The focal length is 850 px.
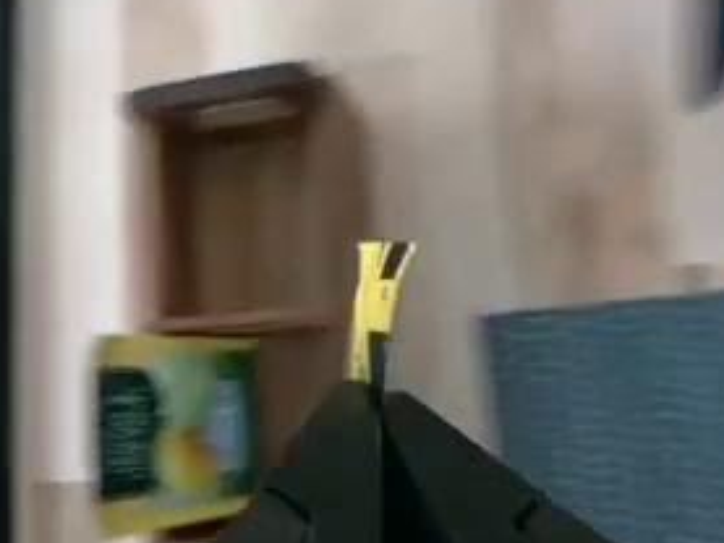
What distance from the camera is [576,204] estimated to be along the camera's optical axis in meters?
0.317

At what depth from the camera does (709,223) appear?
30.5 cm

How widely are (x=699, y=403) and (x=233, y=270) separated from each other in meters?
0.178

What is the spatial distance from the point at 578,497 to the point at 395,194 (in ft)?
0.429

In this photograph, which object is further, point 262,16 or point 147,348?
point 262,16

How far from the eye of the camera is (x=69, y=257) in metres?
0.365

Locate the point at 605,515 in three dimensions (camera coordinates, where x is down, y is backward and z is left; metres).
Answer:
(0.085, -0.300, -0.084)

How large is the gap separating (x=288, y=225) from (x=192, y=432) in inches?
3.62

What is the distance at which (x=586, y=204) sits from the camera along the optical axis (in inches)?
12.45

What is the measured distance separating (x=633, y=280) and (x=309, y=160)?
13.1cm

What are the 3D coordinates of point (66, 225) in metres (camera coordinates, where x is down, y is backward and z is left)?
(-0.020, -0.368, 0.131)

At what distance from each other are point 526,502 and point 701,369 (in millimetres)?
246

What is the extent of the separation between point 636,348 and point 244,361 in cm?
14.3

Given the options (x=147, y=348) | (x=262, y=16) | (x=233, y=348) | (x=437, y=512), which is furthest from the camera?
(x=262, y=16)

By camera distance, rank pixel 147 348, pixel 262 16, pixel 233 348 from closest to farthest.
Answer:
1. pixel 147 348
2. pixel 233 348
3. pixel 262 16

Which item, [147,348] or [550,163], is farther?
[550,163]

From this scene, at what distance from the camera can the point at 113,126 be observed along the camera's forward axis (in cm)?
36.8

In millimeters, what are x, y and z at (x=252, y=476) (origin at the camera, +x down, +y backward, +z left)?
(77, -315, 42)

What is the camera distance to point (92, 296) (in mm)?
360

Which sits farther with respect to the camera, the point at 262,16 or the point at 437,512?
the point at 262,16

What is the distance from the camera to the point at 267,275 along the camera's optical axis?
33.7 centimetres

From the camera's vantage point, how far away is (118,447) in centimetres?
27.2

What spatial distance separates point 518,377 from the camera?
1.029 ft
